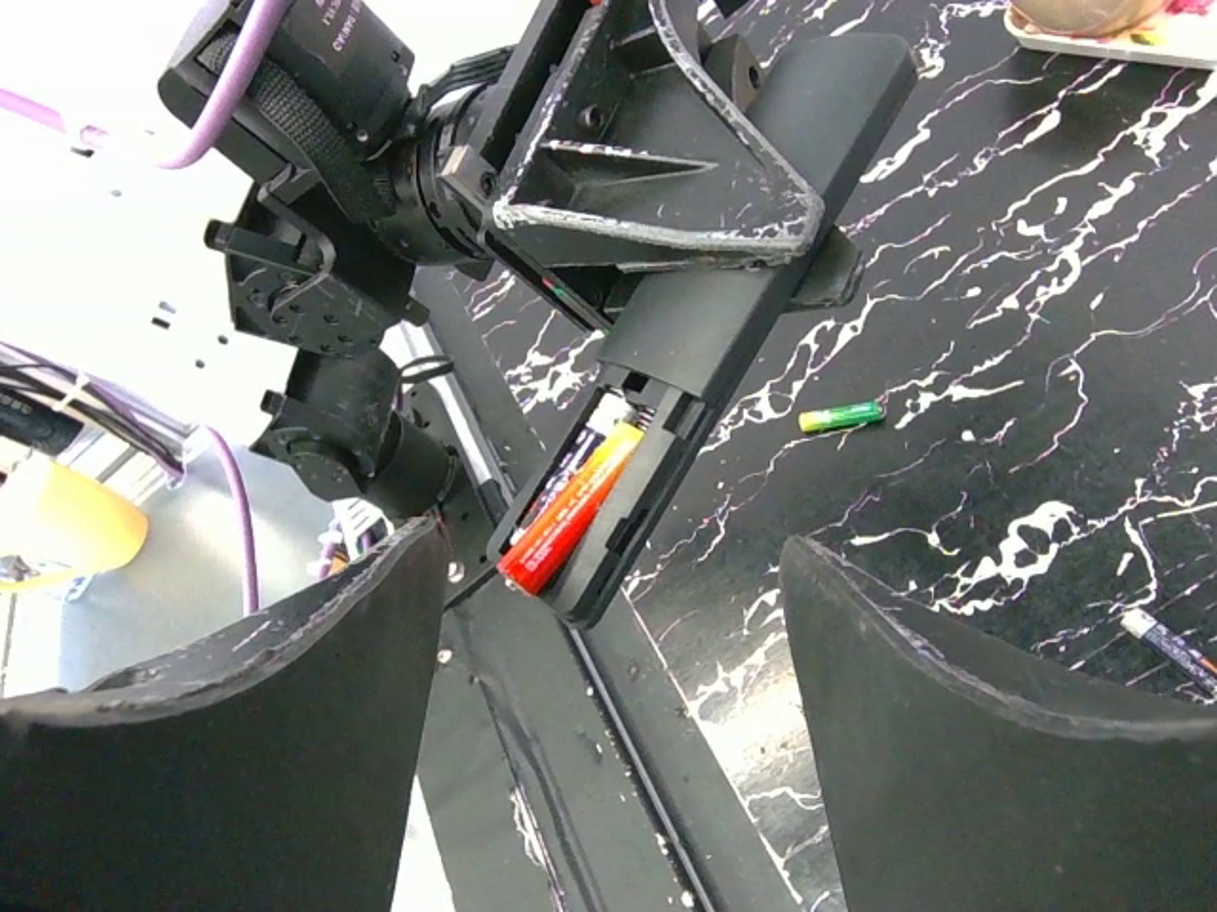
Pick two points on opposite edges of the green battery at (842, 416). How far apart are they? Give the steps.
Physical size ≈ 4.5 cm
Opposite edges: (799, 424), (884, 410)
Size in the image = √((884 − 799)² + (424 − 410)²) = 86 px
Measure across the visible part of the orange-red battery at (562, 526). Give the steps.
Physical size ≈ 4.3 cm
Opposite edges: (515, 582), (643, 432)
Size in the image = √((643 − 515)² + (582 − 432)²) = 197 px
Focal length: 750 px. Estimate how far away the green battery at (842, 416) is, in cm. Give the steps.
Depth = focal length × physical size ÷ size in the image = 750 × 4.5 ÷ 86 = 39.2 cm
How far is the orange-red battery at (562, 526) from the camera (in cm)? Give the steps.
Depth = focal length × physical size ÷ size in the image = 750 × 4.3 ÷ 197 = 16.4 cm
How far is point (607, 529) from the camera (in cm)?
15.8
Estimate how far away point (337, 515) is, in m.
0.58
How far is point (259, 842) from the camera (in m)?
0.07
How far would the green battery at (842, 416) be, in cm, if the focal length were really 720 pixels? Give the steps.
Depth = focal length × physical size ÷ size in the image = 720 × 4.5 ÷ 86 = 37.7 cm
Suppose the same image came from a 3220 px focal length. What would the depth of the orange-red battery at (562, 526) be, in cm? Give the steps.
Depth = focal length × physical size ÷ size in the image = 3220 × 4.3 ÷ 197 = 70.3 cm
